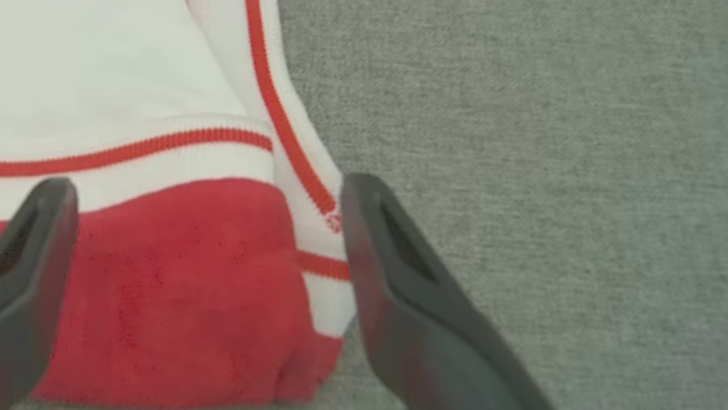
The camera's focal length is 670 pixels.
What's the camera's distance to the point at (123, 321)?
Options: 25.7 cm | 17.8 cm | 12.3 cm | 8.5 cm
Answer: 12.3 cm
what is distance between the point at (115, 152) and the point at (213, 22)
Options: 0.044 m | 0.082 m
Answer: 0.044 m
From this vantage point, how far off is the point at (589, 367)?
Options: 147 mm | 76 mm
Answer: 147 mm
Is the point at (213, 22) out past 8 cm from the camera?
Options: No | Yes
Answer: Yes
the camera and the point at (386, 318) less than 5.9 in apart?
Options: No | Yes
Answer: Yes
